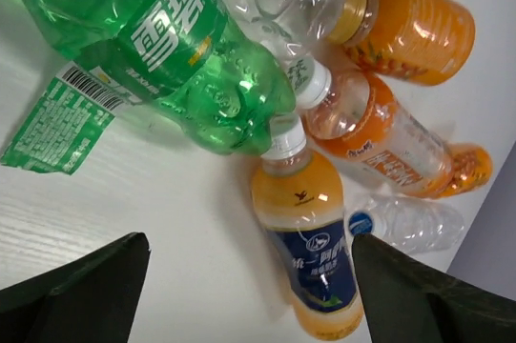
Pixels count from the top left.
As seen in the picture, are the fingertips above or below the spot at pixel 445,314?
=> above
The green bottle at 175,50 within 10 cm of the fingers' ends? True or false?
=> true
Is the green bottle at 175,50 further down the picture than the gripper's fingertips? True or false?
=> false
